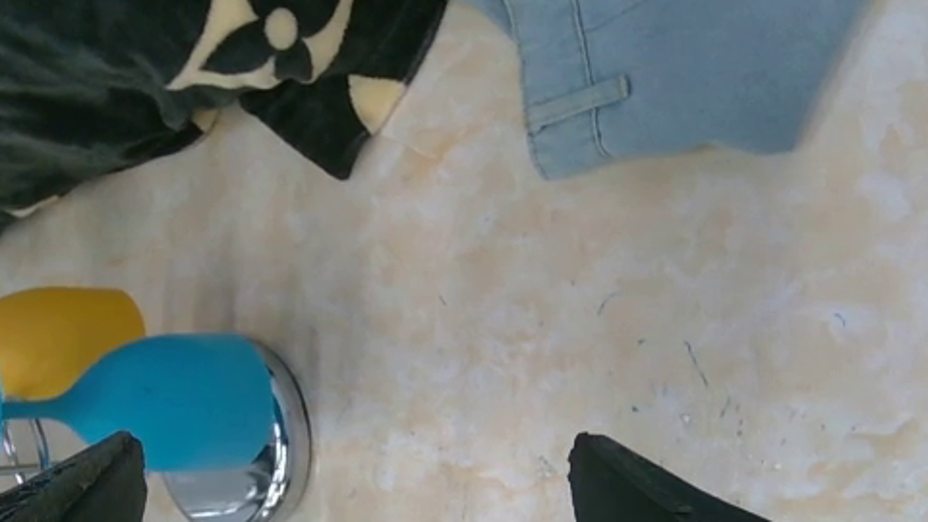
Which side would I find the pale blue denim cloth at pixel [679, 8] on relative to my fingers, left or right? Answer: right
need to line the fingers up with the yellow goblet at pixel [43, 335], which way, left or right? Answer: left
Looking down the gripper's axis, how far ahead of the tips is the yellow goblet at pixel [43, 335]? Answer: 22.0 cm
